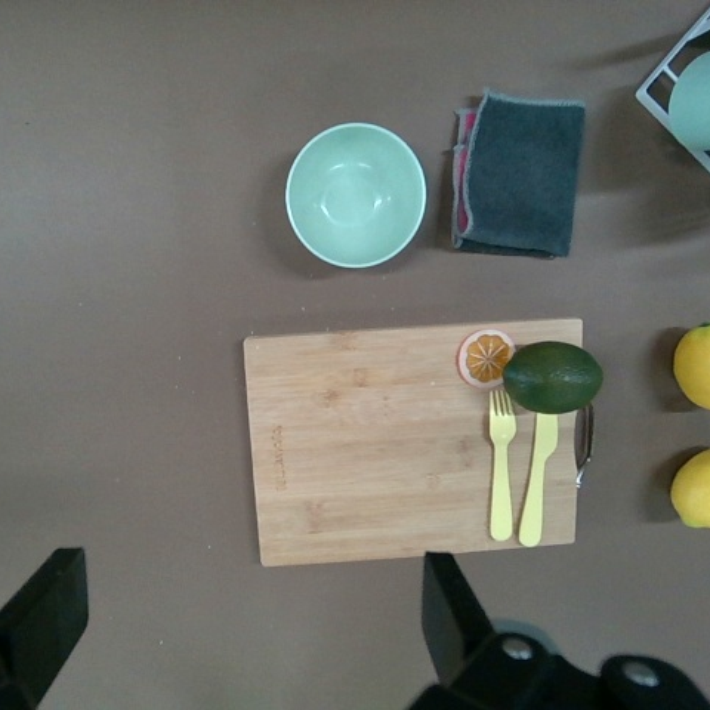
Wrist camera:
**How far is the cutting board at x=372, y=444 from the end effector fingertips?**
roughly 412 mm

**With 150 mm more along my pointing direction, would I still be short of the blue bowl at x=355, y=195?**
Yes.

**what sideways move puts the gripper in line with the blue bowl?**
Estimate: 67 mm to the right.

